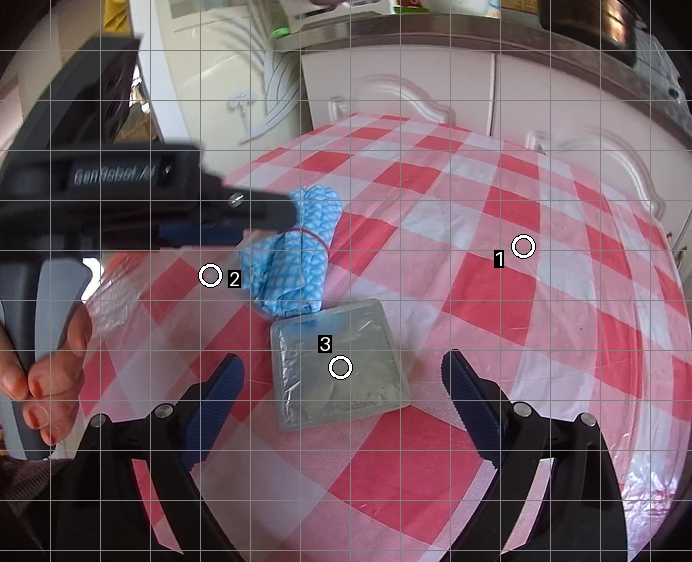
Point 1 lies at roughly 16.8 centimeters from the camera.
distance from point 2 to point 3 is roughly 13.2 centimeters
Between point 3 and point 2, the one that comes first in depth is point 3.
